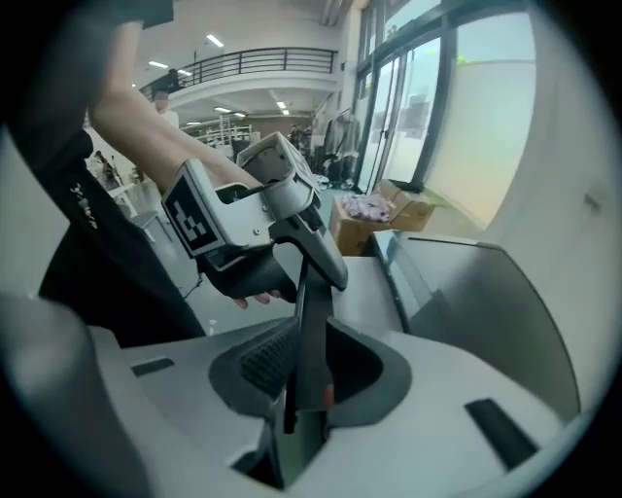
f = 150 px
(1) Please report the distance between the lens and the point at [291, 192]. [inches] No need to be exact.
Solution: roughly 4 inches
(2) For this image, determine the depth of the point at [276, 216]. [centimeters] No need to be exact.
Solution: roughly 12 centimeters
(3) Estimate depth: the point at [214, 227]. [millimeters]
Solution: roughly 80 millimeters
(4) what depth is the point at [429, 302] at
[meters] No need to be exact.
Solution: roughly 0.12 meters
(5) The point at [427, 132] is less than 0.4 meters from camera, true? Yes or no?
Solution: no
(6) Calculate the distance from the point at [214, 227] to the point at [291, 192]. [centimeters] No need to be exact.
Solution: roughly 6 centimeters
